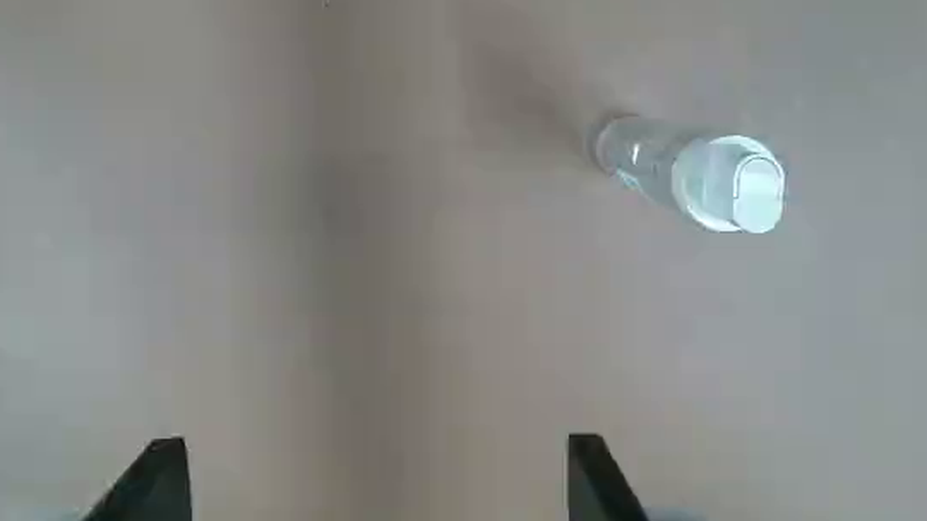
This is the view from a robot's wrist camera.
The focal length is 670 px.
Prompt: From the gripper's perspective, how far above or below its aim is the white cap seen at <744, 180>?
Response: Estimate: 4.5 centimetres up.

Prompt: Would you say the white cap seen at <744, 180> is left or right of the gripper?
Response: Hmm, right.

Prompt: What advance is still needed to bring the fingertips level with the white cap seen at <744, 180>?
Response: Something like 22.7 centimetres.

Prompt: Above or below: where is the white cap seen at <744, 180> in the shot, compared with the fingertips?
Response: The white cap seen at <744, 180> appears above the fingertips in the shot.

